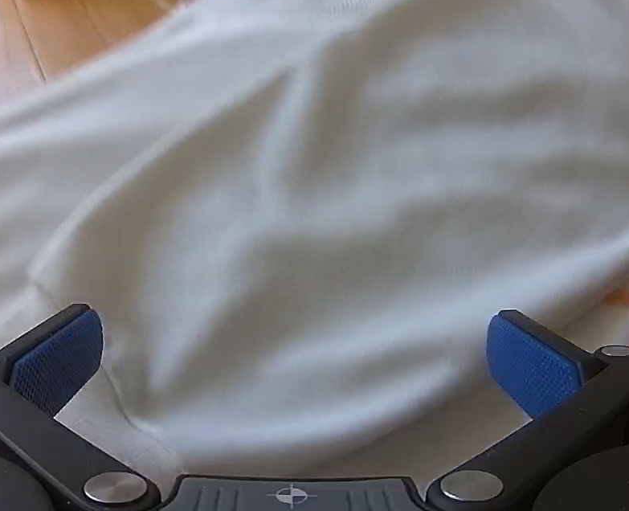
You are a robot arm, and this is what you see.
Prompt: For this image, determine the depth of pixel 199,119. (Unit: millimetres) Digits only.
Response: 221

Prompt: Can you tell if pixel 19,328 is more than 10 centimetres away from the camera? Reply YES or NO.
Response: YES

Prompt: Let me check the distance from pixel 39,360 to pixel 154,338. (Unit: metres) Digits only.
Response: 0.074

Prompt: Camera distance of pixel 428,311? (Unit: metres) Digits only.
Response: 0.183

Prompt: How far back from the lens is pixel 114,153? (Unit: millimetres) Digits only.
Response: 223

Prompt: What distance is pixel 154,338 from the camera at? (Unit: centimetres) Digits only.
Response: 18.0

